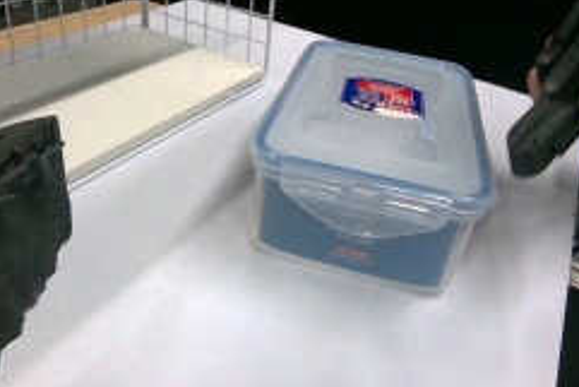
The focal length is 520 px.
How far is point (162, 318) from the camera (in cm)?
24.4
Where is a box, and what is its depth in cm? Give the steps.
Location: (373, 164)
Edges: (258, 131), (492, 193)
Span in pixels = sqrt((492 - 258)^2 + (193 - 131)^2) = 242 px
True span ≈ 12.1 cm
Depth = focal length * true span / span in pixels = 520 * 12.1 / 242 = 26.0 cm
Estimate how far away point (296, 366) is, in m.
0.23
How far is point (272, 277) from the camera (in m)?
0.28
